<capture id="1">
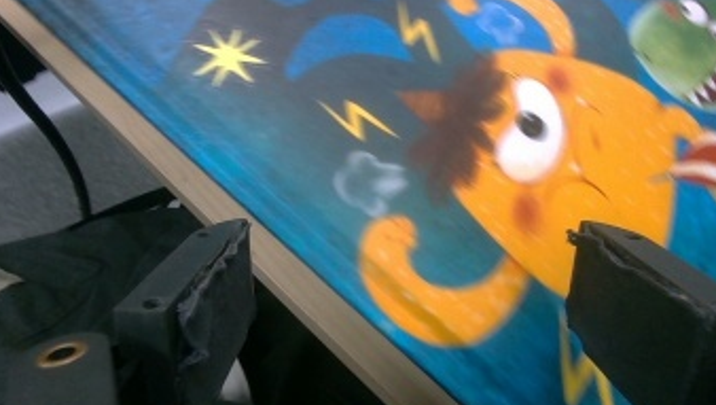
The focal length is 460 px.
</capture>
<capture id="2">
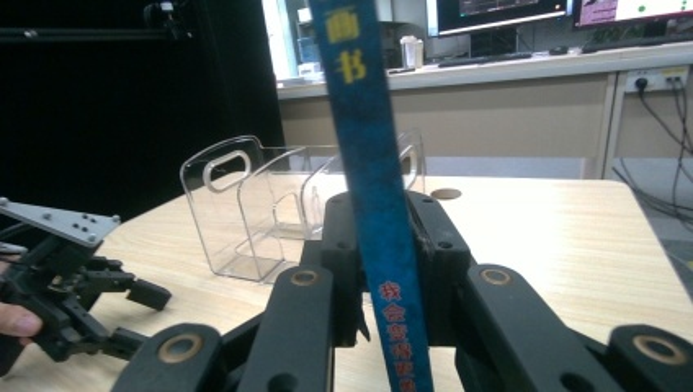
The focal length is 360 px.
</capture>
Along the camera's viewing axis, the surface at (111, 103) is one hundred thirty-five centimetres out.
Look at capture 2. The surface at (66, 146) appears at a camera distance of one hundred twenty centimetres.
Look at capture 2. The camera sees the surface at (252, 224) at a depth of forty-four centimetres.
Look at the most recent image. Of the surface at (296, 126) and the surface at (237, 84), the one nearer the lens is the surface at (237, 84).
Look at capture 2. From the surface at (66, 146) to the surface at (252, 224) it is one hundred fifteen centimetres.
